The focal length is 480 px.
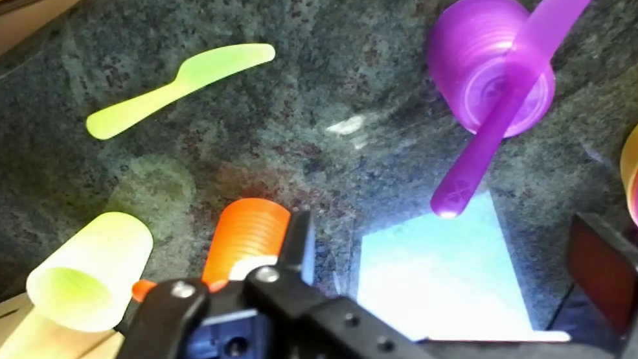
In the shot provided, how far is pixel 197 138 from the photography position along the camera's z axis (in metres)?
0.402

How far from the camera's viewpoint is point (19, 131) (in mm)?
423

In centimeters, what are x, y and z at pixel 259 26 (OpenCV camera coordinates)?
(-4.2, -11.0, 34.2)

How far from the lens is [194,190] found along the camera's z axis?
433 mm

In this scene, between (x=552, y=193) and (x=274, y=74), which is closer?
(x=274, y=74)

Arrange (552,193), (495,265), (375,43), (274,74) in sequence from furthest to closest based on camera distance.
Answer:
(495,265), (552,193), (274,74), (375,43)

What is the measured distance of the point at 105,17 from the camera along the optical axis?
1.164ft

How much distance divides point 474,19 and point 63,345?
483mm

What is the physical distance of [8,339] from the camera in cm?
45.6

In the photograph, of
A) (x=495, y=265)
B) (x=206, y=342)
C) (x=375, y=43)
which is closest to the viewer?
(x=206, y=342)

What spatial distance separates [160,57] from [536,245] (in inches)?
13.94

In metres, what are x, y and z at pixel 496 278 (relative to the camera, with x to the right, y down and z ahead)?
(0.170, 0.094, 0.446)

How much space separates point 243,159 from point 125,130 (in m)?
0.100

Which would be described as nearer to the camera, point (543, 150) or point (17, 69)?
point (543, 150)

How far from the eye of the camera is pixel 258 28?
1.126ft

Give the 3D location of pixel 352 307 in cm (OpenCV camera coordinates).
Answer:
(0.7, 2.5, 9.4)

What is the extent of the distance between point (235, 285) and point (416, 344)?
2.02 inches

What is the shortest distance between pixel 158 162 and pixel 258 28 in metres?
0.155

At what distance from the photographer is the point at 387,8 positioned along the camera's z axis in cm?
32.2

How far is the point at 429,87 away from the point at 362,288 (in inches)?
8.75

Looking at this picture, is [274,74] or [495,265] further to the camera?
[495,265]

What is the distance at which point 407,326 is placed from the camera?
49.9 cm

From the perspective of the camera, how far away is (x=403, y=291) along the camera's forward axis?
47.2 cm
